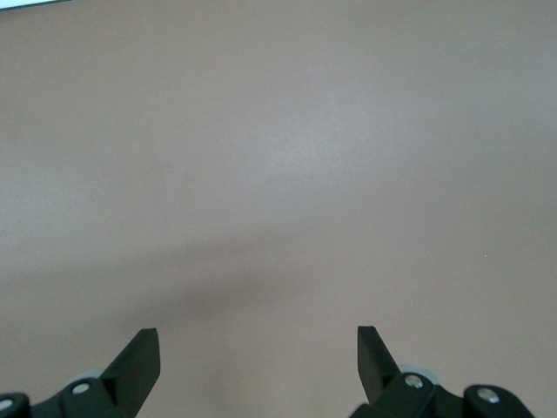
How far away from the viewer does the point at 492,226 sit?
0.637m

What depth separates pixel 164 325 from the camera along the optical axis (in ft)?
2.081

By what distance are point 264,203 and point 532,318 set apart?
56.8 centimetres

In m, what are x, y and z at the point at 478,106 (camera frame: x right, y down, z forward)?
(0.367, -0.193, 0.620)

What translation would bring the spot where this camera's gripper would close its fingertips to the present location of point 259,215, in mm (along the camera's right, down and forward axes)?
(-28, -50, 462)

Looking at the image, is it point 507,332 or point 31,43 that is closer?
point 31,43

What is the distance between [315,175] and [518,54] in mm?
435

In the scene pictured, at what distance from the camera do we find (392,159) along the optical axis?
2.046 ft

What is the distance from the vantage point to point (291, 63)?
607 millimetres

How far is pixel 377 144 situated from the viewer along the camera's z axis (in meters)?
0.621

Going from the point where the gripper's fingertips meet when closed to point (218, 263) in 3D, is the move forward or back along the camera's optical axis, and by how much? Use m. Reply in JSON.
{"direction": "forward", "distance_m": 0.466}

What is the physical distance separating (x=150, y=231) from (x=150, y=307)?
14.5 centimetres

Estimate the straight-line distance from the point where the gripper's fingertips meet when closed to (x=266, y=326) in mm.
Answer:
503

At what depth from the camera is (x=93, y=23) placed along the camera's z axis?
59.4 cm

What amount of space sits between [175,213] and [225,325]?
0.231 meters

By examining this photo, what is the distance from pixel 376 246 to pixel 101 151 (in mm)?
537

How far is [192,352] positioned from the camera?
63.9cm

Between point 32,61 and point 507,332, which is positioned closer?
point 32,61

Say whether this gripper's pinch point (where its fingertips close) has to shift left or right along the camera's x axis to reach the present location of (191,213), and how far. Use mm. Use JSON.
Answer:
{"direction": "left", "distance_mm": 153}

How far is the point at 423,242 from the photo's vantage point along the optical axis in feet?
2.086

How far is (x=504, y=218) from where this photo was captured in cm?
63.6

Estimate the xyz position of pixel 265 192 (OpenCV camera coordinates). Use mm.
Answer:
(-29, -32, 624)

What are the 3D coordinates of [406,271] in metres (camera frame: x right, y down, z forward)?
(0.240, 0.116, 0.639)

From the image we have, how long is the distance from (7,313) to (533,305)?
39.55 inches
